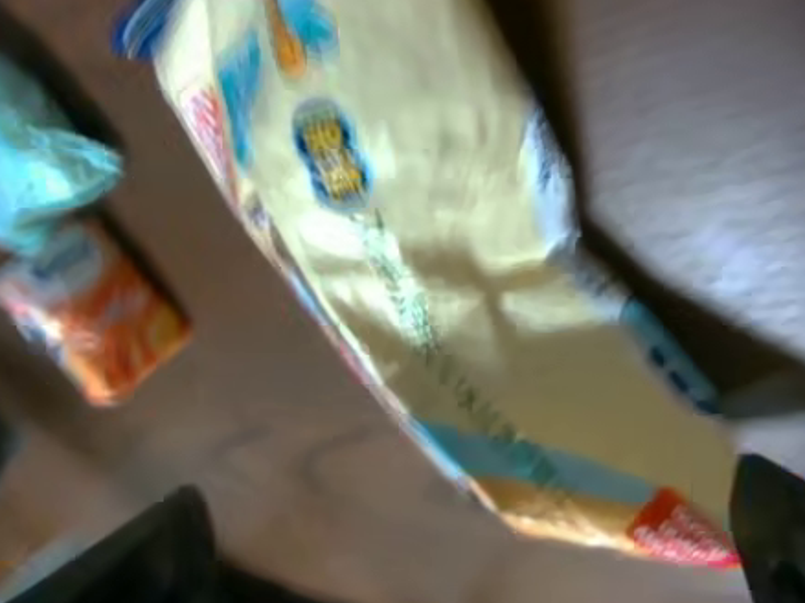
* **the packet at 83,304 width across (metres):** 0.07
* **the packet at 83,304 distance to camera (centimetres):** 26
